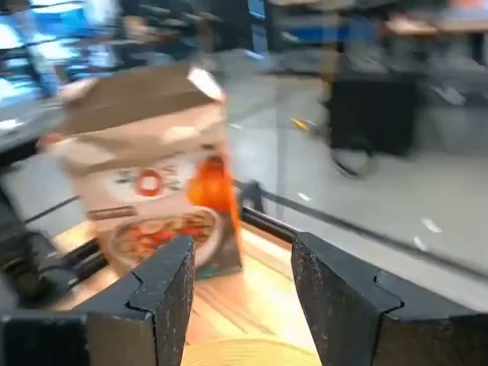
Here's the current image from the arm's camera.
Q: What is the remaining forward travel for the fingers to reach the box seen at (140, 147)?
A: That'd be 268mm.
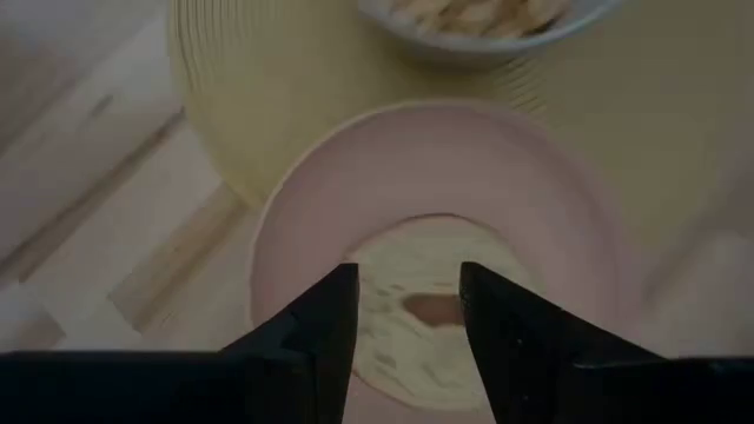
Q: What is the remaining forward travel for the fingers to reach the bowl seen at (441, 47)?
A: That'd be 87mm.
